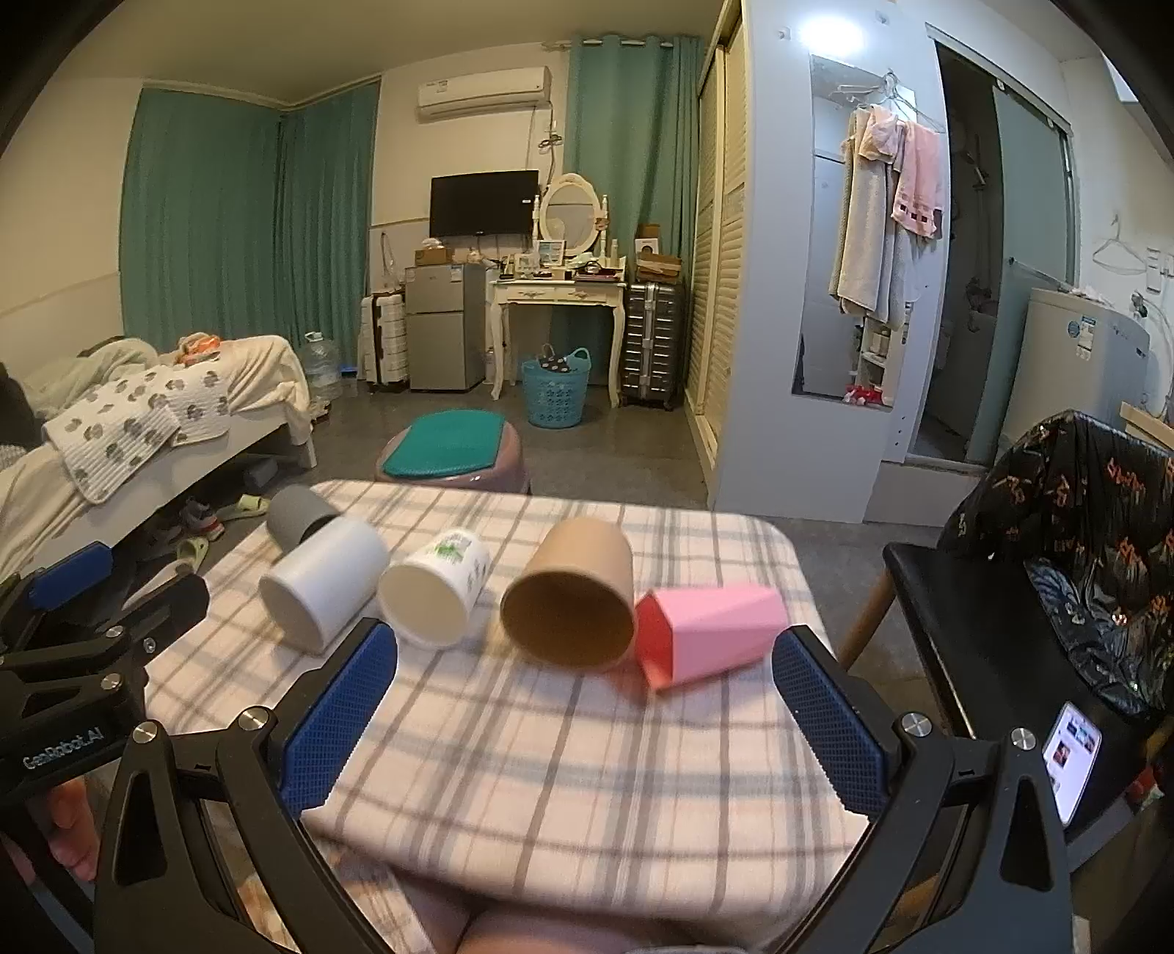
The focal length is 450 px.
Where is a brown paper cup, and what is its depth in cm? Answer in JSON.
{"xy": [569, 614], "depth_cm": 32.9}
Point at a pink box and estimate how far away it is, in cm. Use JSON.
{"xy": [690, 630], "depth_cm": 25.7}
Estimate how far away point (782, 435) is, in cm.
136.9
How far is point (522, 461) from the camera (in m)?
0.81
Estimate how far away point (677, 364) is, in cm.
245.1
